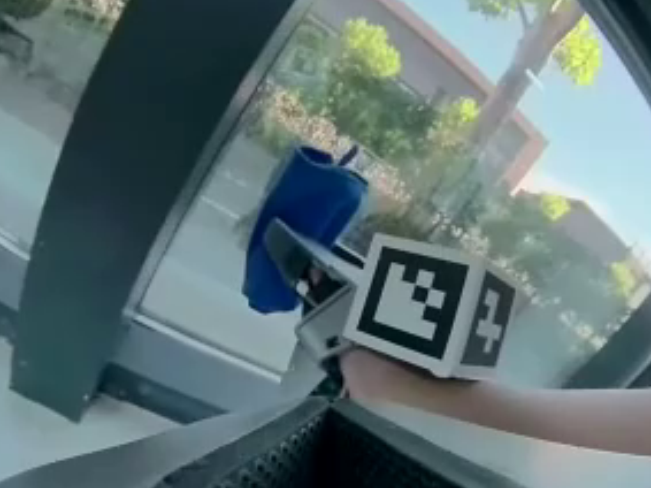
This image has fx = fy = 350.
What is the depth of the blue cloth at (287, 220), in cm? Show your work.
Actual size ≈ 6.6 cm
Endpoints: (263, 208), (333, 243)
Size in pixels = √((333 − 263)² + (243 − 208)²) = 78 px
Depth = focal length × actual size / size in pixels = 350 × 6.6 / 78 = 29.6 cm
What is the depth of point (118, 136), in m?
0.180
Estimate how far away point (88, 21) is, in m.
0.264
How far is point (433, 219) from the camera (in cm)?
45.2
